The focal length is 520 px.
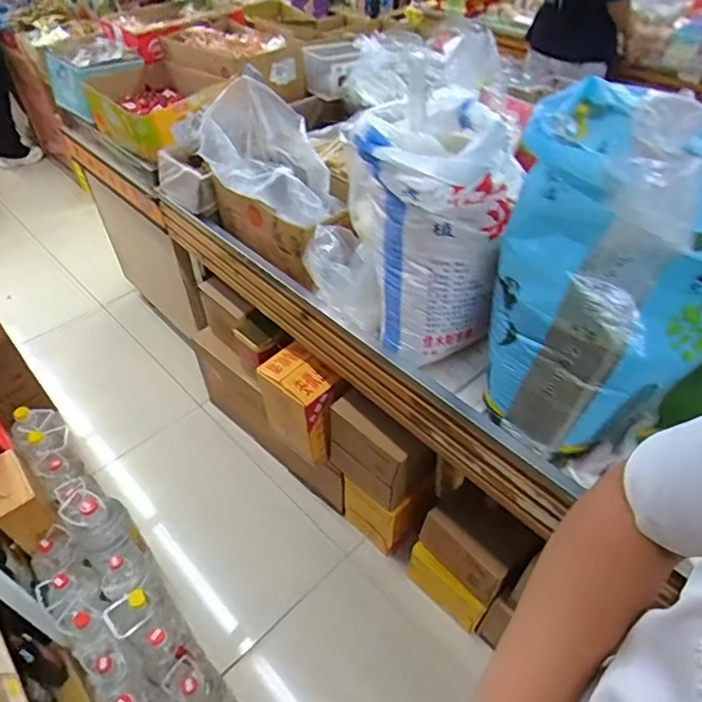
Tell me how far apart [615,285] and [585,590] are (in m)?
0.456

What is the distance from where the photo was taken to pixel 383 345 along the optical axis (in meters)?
1.047

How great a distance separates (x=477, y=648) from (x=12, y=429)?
1.565 metres

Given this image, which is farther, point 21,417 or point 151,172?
point 21,417

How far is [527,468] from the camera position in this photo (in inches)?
34.27

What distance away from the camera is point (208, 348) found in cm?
169.7

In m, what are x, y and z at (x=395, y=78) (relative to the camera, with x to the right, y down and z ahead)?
(0.122, -0.750, 1.434)

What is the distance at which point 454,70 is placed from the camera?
56.82 inches

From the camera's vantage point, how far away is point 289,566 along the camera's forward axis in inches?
79.54

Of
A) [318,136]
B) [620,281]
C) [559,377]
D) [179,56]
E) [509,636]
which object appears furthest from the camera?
[179,56]

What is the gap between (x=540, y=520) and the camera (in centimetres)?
91.7

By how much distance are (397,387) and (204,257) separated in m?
0.742

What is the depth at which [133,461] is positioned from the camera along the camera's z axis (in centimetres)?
253.0

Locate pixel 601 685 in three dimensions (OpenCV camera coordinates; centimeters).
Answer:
(18.6, 24.8, 38.6)

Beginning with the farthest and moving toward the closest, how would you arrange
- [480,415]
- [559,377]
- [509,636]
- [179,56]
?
[179,56]
[480,415]
[559,377]
[509,636]

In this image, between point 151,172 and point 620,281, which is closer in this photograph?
point 620,281

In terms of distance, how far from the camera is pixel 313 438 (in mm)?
1384

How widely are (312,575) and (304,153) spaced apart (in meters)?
1.352

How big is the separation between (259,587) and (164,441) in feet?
2.572

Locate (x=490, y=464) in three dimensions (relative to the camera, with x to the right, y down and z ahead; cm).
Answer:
(25.3, 20.6, 94.4)

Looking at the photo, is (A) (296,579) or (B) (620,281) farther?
(A) (296,579)

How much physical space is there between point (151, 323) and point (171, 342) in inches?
7.52

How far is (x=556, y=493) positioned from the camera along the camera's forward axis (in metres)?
0.840
